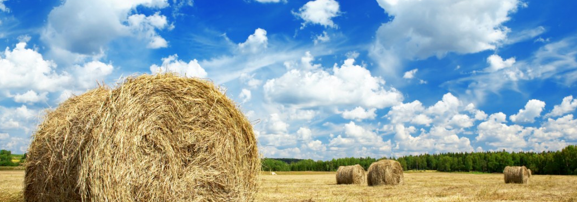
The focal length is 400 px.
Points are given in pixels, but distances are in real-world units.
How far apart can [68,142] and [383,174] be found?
53.2ft

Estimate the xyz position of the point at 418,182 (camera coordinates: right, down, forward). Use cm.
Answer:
(729, 457, 2212)

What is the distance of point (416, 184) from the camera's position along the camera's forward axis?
19612 millimetres

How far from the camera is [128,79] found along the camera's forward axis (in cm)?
596

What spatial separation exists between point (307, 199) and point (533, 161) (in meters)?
79.4

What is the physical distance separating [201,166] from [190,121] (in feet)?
2.42

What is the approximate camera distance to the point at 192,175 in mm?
6261

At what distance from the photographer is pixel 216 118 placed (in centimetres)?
666

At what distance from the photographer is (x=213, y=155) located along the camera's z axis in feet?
21.3

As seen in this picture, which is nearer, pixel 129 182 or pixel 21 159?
pixel 129 182

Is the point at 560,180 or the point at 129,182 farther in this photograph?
the point at 560,180

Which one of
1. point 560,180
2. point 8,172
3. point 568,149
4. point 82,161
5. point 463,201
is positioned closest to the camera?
point 82,161

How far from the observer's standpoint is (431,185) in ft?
61.7

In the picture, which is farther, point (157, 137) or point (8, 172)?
point (8, 172)

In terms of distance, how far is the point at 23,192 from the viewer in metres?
6.87

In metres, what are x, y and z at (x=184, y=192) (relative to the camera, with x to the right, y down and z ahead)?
(-1.59, 1.41, 6.17)

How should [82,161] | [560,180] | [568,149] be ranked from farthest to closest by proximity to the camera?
[568,149]
[560,180]
[82,161]

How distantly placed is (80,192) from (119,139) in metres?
0.81

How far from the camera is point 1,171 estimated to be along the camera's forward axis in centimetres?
4277

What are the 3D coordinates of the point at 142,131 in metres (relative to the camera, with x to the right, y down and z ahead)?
(-2.13, 0.44, 5.86)

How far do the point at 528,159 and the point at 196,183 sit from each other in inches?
3448

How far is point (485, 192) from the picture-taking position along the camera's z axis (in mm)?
12748

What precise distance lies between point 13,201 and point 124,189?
4.85 m
